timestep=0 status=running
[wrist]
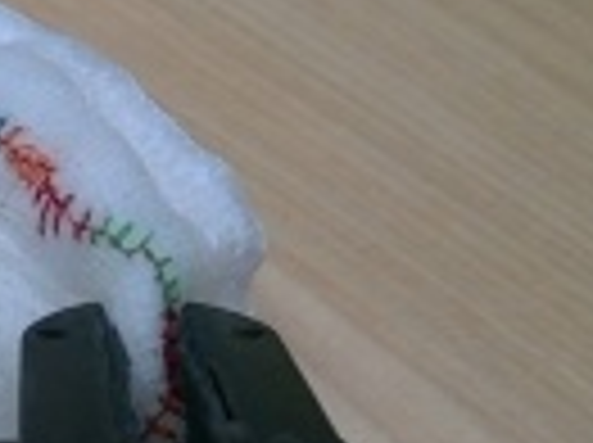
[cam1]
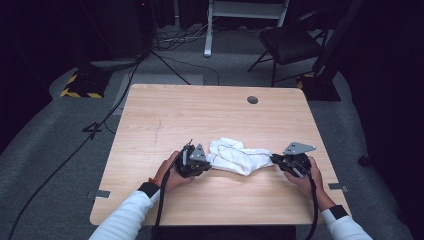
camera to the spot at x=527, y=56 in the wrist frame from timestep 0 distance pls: about 0.210 m
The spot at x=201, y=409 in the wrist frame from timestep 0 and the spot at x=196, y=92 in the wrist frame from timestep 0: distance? about 0.102 m
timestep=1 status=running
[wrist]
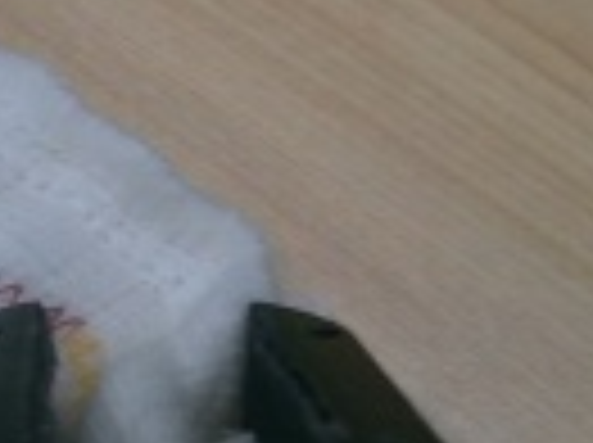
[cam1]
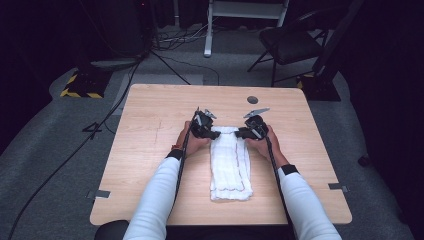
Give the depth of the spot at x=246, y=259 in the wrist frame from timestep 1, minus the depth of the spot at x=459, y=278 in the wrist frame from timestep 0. -0.073 m
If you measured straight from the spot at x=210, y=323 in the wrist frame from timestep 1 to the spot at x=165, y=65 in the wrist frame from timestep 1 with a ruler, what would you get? about 0.055 m
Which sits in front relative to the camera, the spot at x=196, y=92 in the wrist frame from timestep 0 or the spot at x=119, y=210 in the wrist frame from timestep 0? the spot at x=119, y=210 in the wrist frame from timestep 0
